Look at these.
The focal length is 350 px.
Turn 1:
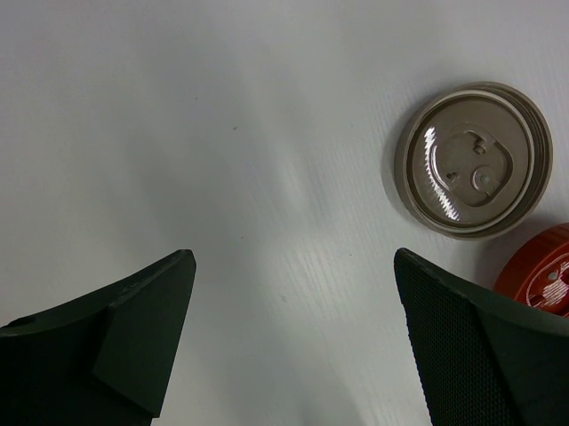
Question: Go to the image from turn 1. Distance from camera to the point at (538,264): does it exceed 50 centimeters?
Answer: No

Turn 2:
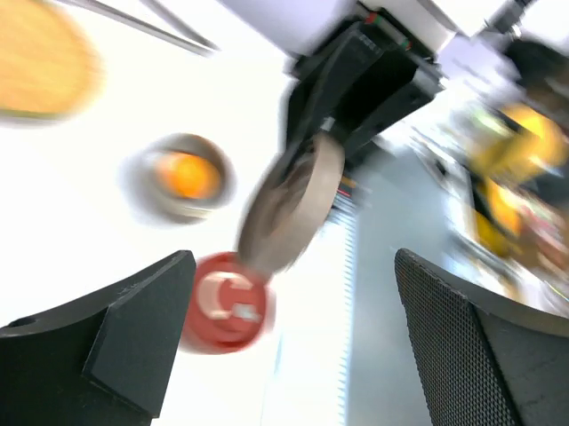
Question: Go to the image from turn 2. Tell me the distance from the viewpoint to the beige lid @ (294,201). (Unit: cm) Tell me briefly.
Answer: Close to 23.1 centimeters.

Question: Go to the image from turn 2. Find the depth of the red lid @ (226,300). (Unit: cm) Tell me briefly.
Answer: About 39.2 centimeters.

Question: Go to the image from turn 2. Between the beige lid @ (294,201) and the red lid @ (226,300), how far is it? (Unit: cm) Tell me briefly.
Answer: Just about 20.7 centimeters.

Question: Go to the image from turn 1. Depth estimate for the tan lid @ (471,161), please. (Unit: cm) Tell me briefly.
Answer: Its depth is about 26.3 centimeters.

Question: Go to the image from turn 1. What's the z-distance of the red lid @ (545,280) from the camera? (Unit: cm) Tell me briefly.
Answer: The red lid @ (545,280) sits about 26.3 centimeters away.

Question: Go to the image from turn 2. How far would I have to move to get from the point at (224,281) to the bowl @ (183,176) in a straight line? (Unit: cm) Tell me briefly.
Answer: approx 14.9 centimeters

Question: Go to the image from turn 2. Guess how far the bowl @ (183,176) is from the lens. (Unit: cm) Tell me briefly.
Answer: Roughly 44.7 centimeters from the viewpoint.

